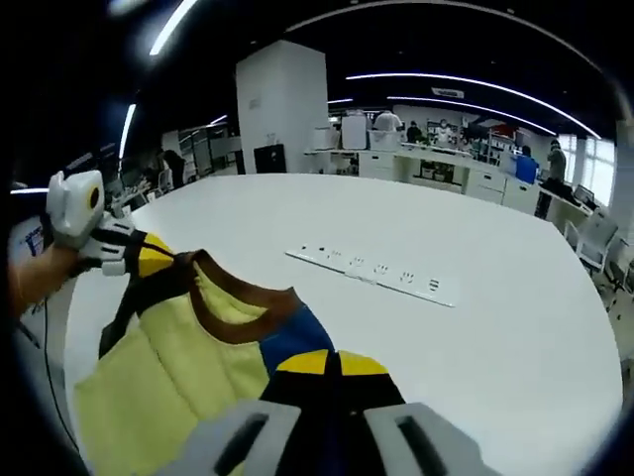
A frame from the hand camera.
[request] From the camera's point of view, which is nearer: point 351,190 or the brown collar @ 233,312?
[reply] the brown collar @ 233,312
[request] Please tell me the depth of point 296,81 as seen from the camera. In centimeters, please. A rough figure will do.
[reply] 209 centimeters
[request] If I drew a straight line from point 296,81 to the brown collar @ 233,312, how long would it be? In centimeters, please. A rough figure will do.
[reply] 307 centimeters
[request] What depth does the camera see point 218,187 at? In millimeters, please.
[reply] 1015 millimeters
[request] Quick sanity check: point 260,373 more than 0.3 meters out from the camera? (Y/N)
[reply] N
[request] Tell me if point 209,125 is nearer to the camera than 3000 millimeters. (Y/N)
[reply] N
